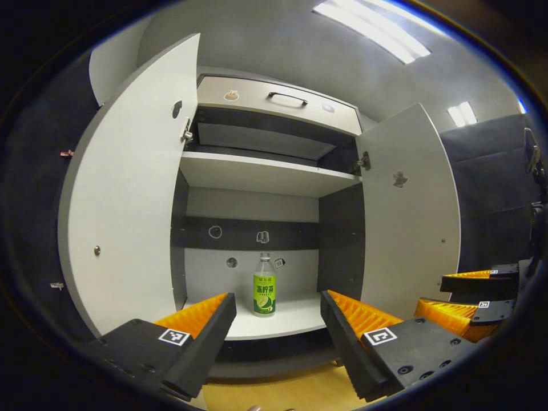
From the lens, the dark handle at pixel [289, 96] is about 432mm away.
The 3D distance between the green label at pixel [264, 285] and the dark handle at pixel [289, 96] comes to 595mm.
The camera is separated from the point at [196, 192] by 582mm.
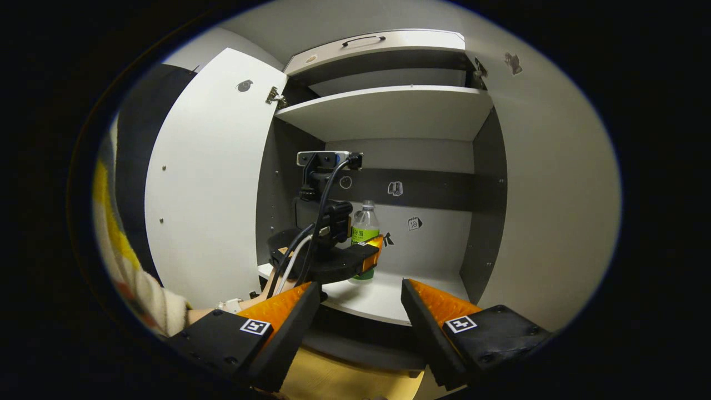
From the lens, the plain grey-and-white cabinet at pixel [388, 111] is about 333mm away.
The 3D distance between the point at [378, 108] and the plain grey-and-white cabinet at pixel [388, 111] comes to 26mm.
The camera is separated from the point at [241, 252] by 316mm.
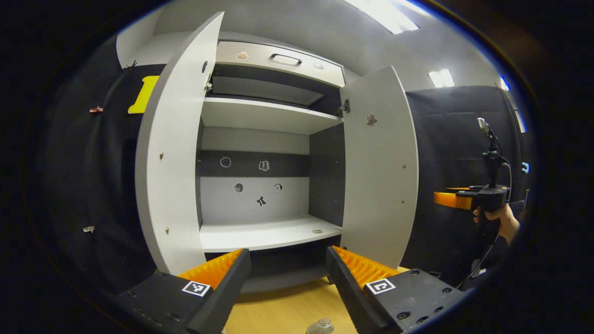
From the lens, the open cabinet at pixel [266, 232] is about 515mm away.
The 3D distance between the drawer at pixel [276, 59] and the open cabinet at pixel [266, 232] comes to 688mm.
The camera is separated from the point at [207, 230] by 467mm.
